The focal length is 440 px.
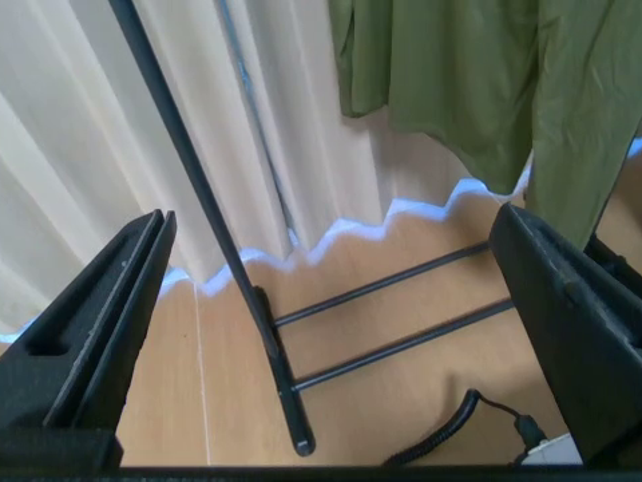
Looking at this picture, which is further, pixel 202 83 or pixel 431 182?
pixel 431 182

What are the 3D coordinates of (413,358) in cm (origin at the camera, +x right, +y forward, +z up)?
(18.7, 88.8, -23.8)

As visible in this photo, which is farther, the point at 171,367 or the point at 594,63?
the point at 171,367

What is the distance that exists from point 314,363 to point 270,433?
16.4 centimetres

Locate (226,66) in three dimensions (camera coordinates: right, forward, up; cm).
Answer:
(-16.2, 73.4, 29.9)

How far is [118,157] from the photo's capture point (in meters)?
0.841

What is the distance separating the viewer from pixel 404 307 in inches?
38.32

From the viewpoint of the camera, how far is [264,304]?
1.016 m

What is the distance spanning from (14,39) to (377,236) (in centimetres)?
84.1

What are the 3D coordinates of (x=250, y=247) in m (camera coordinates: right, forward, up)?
(-0.180, 1.094, -0.015)

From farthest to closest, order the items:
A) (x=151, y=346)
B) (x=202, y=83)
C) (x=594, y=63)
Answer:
(x=151, y=346)
(x=202, y=83)
(x=594, y=63)

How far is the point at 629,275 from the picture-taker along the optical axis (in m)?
0.918

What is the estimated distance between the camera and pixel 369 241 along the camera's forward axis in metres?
1.118

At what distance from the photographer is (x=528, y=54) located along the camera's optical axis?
50.0 cm

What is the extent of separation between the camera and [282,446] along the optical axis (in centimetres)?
80.9

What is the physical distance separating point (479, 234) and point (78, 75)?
3.008ft

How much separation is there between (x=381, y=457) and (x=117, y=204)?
0.725 m

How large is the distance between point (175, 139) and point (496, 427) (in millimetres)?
716

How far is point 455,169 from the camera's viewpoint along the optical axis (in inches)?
42.48

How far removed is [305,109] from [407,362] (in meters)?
0.552

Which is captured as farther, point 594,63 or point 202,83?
point 202,83

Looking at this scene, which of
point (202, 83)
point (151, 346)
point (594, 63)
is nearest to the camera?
point (594, 63)

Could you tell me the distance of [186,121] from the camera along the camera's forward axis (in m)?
0.839
